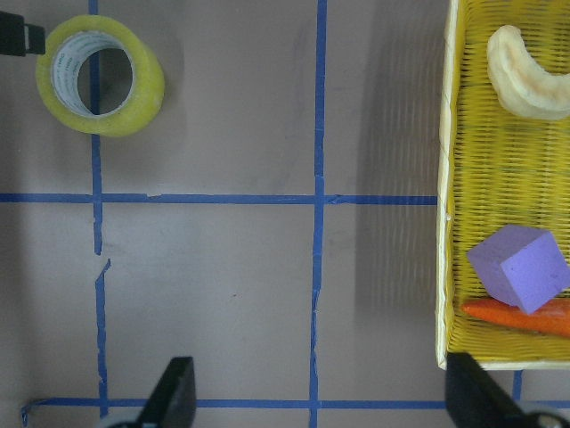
### Could you check if the point at <134, 174> is closer to the camera than 20 centimeters? Answer yes or no.
no

### So how far away from us is the point at <368, 238> in this picture?
46.4 centimeters from the camera.

### At what distance from the camera does the point at <212, 371> appear?
47.9 centimeters or so.

### Estimate depth: the point at <17, 142>.
About 45.6 centimeters from the camera.

